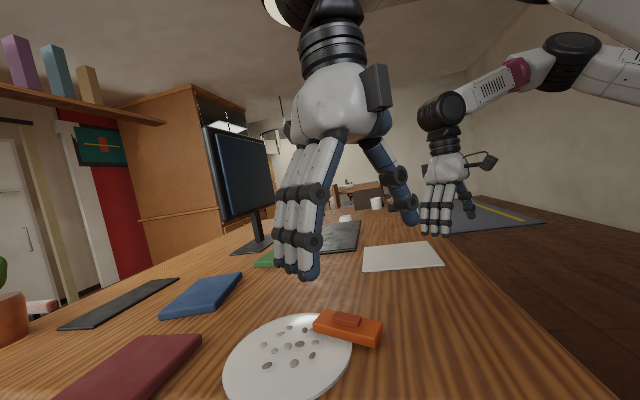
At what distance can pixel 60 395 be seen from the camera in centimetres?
45.4

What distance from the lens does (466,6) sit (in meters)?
3.24

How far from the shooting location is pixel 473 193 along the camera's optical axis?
605.6 centimetres

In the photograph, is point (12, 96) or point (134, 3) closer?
point (12, 96)

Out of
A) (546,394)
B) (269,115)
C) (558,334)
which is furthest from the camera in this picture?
(269,115)

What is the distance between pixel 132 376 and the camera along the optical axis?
47.1 cm

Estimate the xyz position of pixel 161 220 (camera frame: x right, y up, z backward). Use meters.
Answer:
(-2.827, -0.366, -4.367)

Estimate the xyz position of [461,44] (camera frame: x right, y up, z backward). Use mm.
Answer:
(2521, 2771, -4363)

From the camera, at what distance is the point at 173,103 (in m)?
4.03

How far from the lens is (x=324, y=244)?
3.889 feet

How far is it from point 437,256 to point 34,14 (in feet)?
12.29

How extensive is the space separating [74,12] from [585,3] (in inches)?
140.10

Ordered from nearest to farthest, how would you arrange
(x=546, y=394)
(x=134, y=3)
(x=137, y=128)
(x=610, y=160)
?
(x=546, y=394)
(x=134, y=3)
(x=610, y=160)
(x=137, y=128)

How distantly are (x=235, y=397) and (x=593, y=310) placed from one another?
2205 mm

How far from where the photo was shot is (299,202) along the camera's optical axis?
192 mm

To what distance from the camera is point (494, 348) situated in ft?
1.38

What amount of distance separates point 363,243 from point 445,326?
65.9 cm

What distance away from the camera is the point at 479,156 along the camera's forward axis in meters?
5.80

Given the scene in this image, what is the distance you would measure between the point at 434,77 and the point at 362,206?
5.40 metres

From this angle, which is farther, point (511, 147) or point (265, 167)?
point (511, 147)

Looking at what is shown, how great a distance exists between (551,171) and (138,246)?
697.2 centimetres

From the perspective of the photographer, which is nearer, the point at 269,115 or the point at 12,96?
the point at 12,96

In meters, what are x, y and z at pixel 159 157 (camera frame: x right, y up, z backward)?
(-2.761, 0.731, -4.211)
